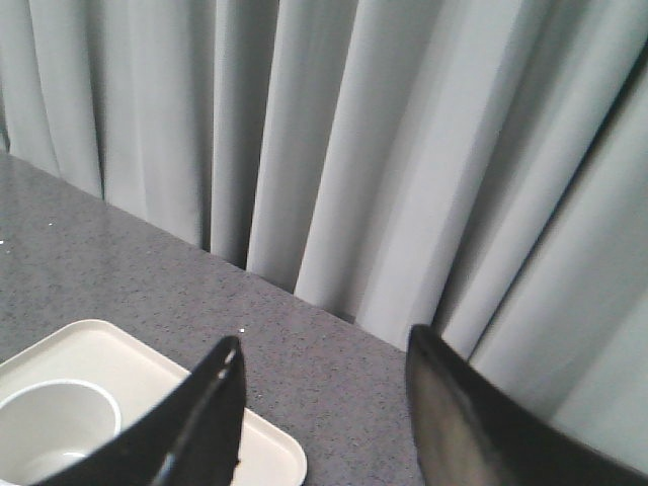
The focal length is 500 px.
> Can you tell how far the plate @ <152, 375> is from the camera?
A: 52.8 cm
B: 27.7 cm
A
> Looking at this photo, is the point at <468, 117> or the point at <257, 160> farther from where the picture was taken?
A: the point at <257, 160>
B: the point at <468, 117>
A
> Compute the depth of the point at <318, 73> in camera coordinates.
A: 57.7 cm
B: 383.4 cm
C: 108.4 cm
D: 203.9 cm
A
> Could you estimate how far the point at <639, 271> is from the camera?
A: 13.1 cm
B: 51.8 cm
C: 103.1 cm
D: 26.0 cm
B
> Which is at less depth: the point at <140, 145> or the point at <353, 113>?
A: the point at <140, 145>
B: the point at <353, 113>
B
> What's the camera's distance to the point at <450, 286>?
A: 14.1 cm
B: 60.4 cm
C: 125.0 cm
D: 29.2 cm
B
